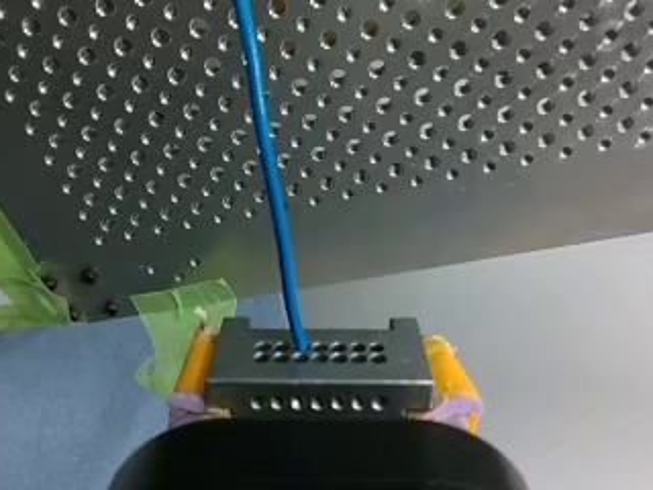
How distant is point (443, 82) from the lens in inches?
12.42

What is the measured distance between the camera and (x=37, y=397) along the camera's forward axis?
1.854ft

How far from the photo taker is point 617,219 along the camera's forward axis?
368mm

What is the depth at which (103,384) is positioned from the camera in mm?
569

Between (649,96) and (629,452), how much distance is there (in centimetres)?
53.3

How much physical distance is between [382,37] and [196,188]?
5.34 inches

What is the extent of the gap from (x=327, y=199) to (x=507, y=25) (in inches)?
5.18

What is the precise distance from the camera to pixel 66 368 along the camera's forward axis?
0.563 m

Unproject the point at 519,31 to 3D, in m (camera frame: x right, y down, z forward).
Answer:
(0.092, -0.101, 0.299)

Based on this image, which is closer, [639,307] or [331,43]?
[331,43]

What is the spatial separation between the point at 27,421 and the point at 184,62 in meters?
0.420

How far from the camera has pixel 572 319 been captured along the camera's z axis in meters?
0.498

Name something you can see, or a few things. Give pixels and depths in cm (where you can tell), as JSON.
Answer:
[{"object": "dark connector block", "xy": [321, 378], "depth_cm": 10.8}, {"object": "blue cable", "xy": [272, 174]}]

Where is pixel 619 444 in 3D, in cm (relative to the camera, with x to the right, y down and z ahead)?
(33.3, 22.6, 70.3)

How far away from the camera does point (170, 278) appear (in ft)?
1.328

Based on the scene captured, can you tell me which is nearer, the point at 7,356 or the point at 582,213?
the point at 582,213

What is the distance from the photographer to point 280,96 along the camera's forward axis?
12.67 inches

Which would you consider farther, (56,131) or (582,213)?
(582,213)
